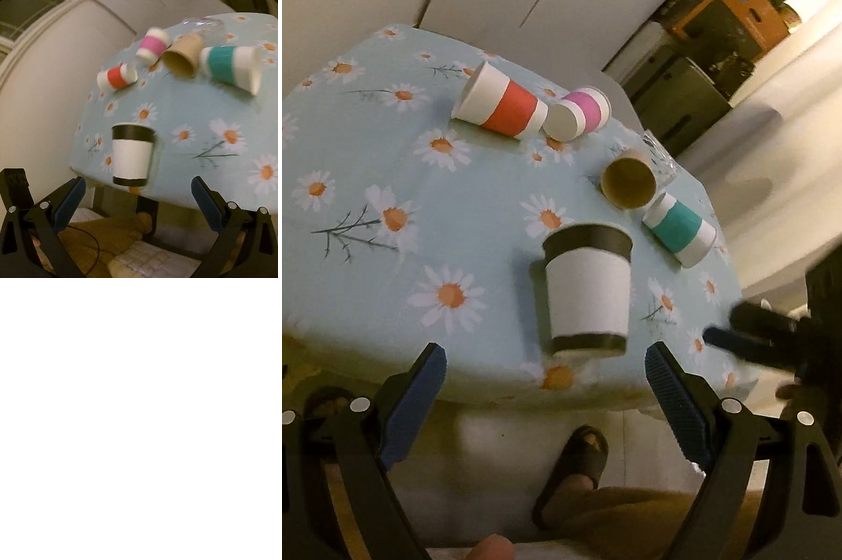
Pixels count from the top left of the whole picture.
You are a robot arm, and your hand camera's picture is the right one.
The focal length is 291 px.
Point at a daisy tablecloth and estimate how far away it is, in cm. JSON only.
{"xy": [335, 181], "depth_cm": 17.7}
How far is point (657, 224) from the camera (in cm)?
35.3
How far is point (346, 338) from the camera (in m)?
0.144
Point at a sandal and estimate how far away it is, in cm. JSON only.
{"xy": [573, 461], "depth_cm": 53.6}
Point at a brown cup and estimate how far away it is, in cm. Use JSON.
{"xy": [628, 181], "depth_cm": 34.5}
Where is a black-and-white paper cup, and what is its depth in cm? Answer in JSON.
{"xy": [588, 291], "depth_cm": 19.5}
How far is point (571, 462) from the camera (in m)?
0.536
